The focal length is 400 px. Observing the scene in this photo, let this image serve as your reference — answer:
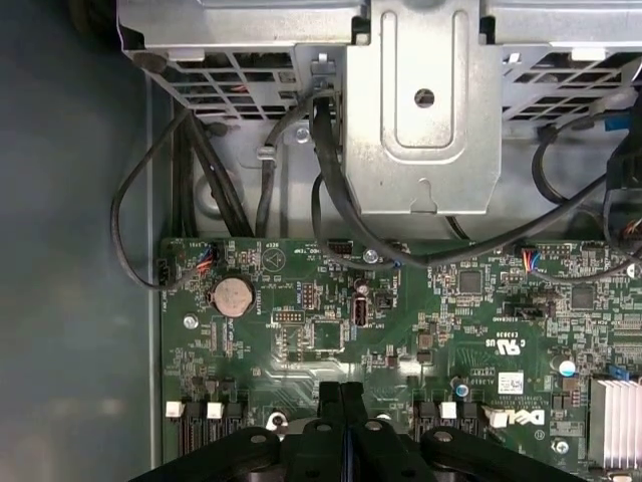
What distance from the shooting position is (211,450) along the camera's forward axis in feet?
0.33

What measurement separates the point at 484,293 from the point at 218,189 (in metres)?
0.15

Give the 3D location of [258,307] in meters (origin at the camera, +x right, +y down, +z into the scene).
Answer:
(-0.032, 0.033, 0.209)

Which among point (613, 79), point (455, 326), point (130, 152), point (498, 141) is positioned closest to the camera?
point (498, 141)

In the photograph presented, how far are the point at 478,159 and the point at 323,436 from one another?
3.67 inches

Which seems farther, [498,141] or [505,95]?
[505,95]

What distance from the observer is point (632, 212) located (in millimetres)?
202

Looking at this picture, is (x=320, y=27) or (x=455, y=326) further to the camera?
(x=455, y=326)

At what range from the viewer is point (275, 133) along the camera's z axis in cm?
21.0

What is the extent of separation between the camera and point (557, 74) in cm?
14.8

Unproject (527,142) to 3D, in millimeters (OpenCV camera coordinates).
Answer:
(115, -57, 219)

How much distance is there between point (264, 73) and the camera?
0.492ft

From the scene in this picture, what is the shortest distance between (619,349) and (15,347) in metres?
0.26

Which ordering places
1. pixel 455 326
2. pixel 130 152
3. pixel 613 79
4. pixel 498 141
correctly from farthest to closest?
1. pixel 455 326
2. pixel 130 152
3. pixel 613 79
4. pixel 498 141

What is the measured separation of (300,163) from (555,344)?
166 mm

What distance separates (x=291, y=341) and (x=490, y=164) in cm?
13.3

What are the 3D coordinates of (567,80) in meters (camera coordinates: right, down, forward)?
(0.097, -0.064, 0.153)

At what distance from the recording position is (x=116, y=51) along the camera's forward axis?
0.17 m

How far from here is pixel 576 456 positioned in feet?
0.68

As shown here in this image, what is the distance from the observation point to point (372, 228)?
21.7cm

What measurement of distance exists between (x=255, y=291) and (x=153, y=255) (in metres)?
0.06

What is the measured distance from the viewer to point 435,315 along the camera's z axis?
0.679 feet

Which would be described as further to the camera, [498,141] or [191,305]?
[191,305]
